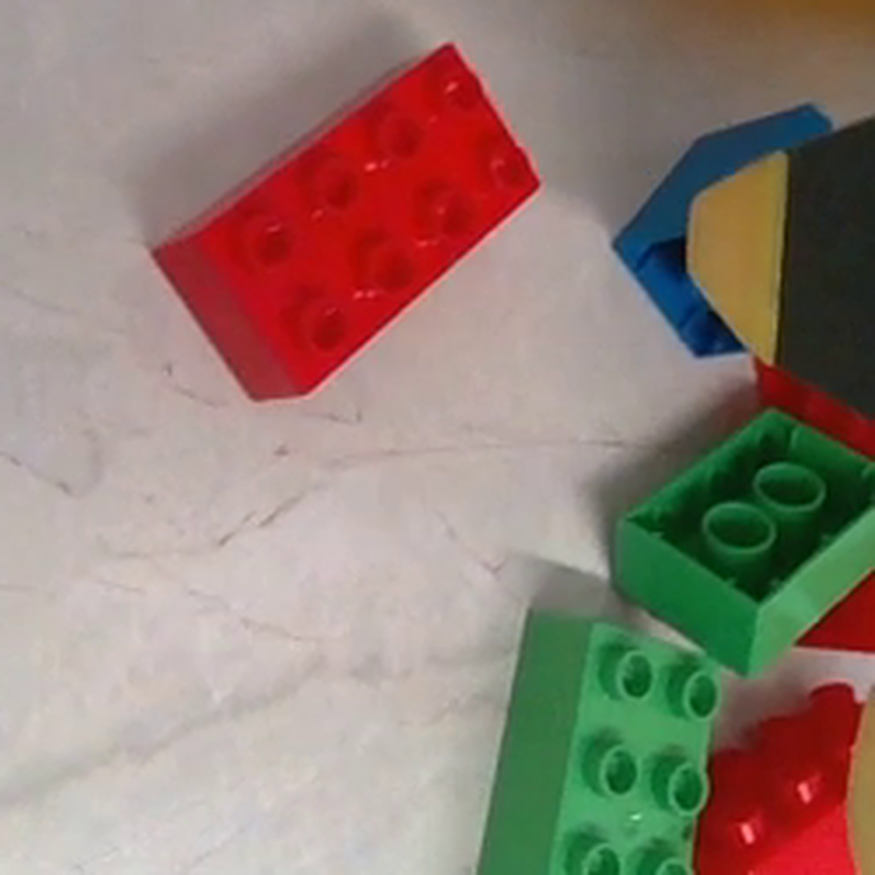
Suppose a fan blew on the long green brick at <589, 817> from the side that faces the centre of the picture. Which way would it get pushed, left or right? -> right
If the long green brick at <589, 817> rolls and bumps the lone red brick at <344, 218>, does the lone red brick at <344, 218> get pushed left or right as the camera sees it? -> left
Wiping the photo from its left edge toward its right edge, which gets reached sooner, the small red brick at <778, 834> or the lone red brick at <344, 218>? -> the lone red brick
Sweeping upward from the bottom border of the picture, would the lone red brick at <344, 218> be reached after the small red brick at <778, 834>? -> yes
